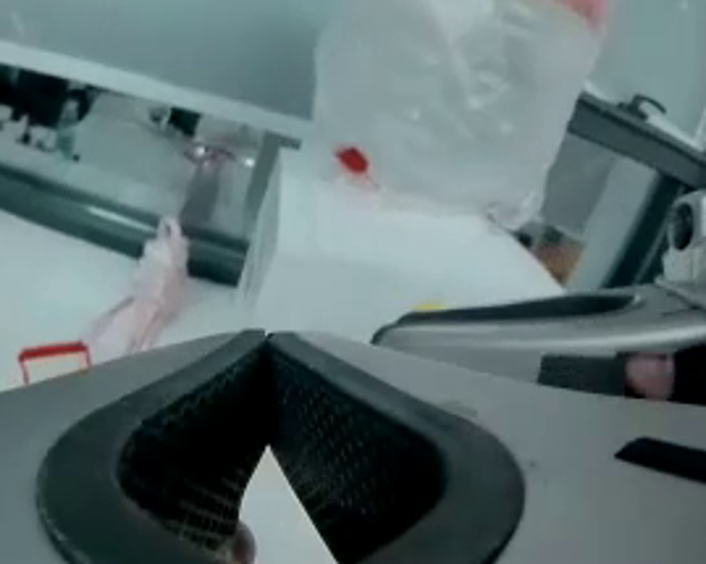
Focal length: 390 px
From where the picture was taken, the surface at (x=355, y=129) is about 0.342 m away.
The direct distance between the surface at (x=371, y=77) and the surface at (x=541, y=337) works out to 0.270 m.
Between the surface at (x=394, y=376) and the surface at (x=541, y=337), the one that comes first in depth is the surface at (x=394, y=376).
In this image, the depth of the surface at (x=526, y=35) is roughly 0.268 m.
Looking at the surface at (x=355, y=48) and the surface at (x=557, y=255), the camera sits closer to the surface at (x=355, y=48).
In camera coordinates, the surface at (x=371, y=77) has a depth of 0.309 m.
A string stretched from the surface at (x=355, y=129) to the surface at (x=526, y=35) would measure 0.164 m.
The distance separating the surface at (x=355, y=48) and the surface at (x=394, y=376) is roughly 0.313 m.
